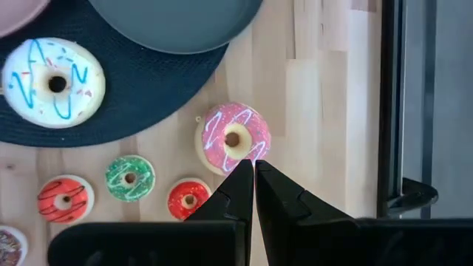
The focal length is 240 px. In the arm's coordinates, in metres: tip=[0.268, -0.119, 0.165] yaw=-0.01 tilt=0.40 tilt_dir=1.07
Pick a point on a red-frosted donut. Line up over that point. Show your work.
Red-frosted donut: at (189, 194)
Going straight down, the gripper lands at: (218, 149)
Error right in the picture ≈ -0.029 m
Error up in the picture ≈ -0.050 m
Picture right, in the arm's axes = (cos(yaw), sin(yaw)) = (cos(-0.01), sin(-0.01)) = (1.000, -0.010)
Picture up, in the arm's axes = (-sin(yaw), cos(yaw)) = (0.010, 1.000)
Move = error right × picture right + error up × picture up = -0.029 × (1.000, -0.010) + (-0.050) × (0.010, 1.000) = (-0.030, -0.050) m
New position = tip + move = (0.268, -0.119) + (-0.030, -0.050) = (0.238, -0.169) m
Length of the move = √((-0.030)² + (-0.050)²) = 0.058 m
Lined up before moving (within 0.02 m)? 0.058 ≥ 0.02, so no
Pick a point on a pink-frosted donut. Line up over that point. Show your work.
Pink-frosted donut: at (232, 132)
Going straight down, the gripper lands at: (218, 149)
Error right in the picture ≈ 0.018 m
Error up in the picture ≈ 0.017 m
Picture right, in the arm's axes = (cos(yaw), sin(yaw)) = (cos(-0.01), sin(-0.01)) = (1.000, -0.010)
Picture up, in the arm's axes = (-sin(yaw), cos(yaw)) = (0.010, 1.000)
Move = error right × picture right + error up × picture up = 0.018 × (1.000, -0.010) + 0.017 × (0.010, 1.000) = (0.018, 0.017) m
New position = tip + move = (0.268, -0.119) + (0.018, 0.017) = (0.286, -0.102) m
Length of the move = √(0.018² + 0.017²) = 0.025 m
Lined up before moving (within 0.02 m)? 0.025 ≥ 0.02, so no
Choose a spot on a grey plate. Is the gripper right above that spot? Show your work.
Grey plate: at (174, 26)
Going straight down, the gripper lands at: (218, 149)
Error right in the picture ≈ -0.045 m
Error up in the picture ≈ 0.134 m
Picture right, in the arm's axes = (cos(yaw), sin(yaw)) = (cos(-0.01), sin(-0.01)) = (1.000, -0.010)
Picture up, in the arm's axes = (-sin(yaw), cos(yaw)) = (0.010, 1.000)
Move = error right × picture right + error up × picture up = -0.045 × (1.000, -0.010) + 0.134 × (0.010, 1.000) = (-0.044, 0.134) m
New position = tip + move = (0.268, -0.119) + (-0.044, 0.134) = (0.224, 0.015) m
Length of the move = √((-0.044)² + 0.134²) = 0.141 m
Lined up (within 0.02 m)? 0.141 ≥ 0.02, so no
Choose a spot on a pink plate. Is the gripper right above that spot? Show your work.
Pink plate: at (17, 19)
Going straight down, the gripper lands at: (218, 149)
Error right in the picture ≈ -0.188 m
Error up in the picture ≈ 0.123 m
Picture right, in the arm's axes = (cos(yaw), sin(yaw)) = (cos(-0.01), sin(-0.01)) = (1.000, -0.010)
Picture up, in the arm's axes = (-sin(yaw), cos(yaw)) = (0.010, 1.000)
Move = error right × picture right + error up × picture up = -0.188 × (1.000, -0.010) + 0.123 × (0.010, 1.000) = (-0.187, 0.125) m
New position = tip + move = (0.268, -0.119) + (-0.187, 0.125) = (0.081, 0.006) m
Length of the move = √((-0.187)² + 0.125²) = 0.225 m
Lined up (within 0.02 m)? 0.225 ≥ 0.02, so no
